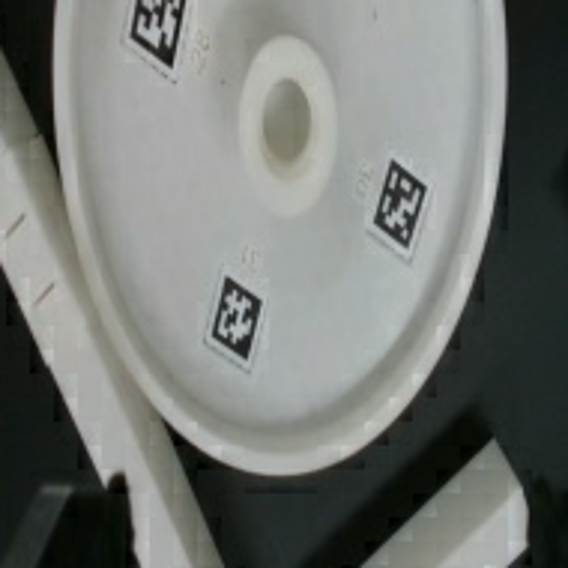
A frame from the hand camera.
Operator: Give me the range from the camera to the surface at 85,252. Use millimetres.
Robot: ~218 millimetres
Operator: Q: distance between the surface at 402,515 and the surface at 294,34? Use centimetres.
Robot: ~16.1 centimetres
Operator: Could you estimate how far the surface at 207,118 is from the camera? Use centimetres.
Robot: ~22.4 centimetres
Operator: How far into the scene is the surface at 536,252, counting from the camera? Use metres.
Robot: ~0.246 metres
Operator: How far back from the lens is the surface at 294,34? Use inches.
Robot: ~8.7 inches
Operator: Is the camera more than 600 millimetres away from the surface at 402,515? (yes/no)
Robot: no
